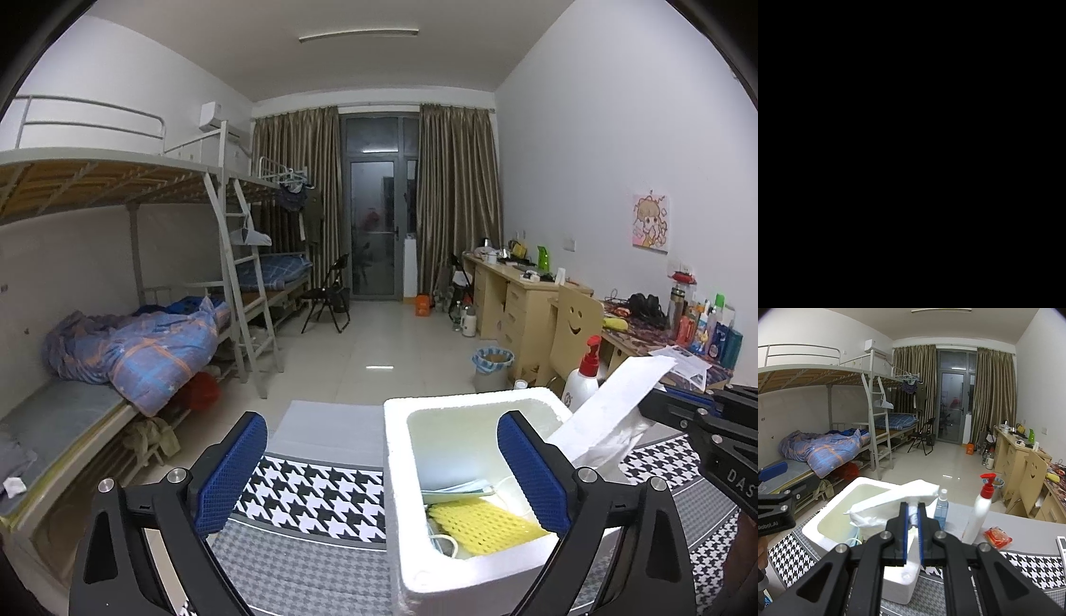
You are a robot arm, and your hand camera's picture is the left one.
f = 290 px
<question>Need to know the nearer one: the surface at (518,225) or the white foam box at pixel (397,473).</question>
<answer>The white foam box at pixel (397,473).</answer>
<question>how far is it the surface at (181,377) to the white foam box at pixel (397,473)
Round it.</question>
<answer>48 inches.</answer>
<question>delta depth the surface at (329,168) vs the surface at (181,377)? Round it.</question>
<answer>91 inches.</answer>
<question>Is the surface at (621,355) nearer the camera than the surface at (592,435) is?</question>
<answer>No.</answer>
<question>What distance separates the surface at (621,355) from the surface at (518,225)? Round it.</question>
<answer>103 inches.</answer>
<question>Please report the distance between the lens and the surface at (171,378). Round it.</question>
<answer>38 inches.</answer>
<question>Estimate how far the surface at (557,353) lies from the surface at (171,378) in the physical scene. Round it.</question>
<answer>69 inches.</answer>
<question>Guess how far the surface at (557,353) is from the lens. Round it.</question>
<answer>49 inches.</answer>
